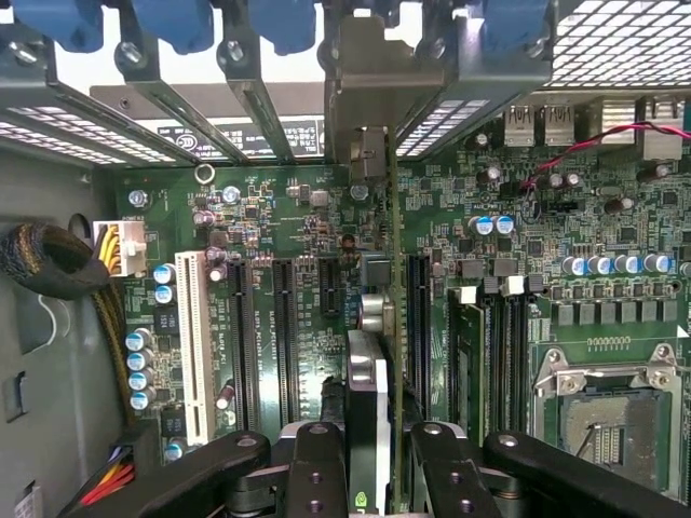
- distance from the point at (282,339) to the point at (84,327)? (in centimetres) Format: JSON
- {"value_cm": 8.3}
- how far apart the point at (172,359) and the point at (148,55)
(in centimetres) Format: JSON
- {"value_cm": 14.8}
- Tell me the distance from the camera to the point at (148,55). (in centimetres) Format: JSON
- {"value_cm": 8.3}
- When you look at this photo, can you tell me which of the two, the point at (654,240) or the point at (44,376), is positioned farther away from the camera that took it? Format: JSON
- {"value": "point at (654,240)"}
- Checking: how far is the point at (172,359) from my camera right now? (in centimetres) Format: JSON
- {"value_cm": 19.6}
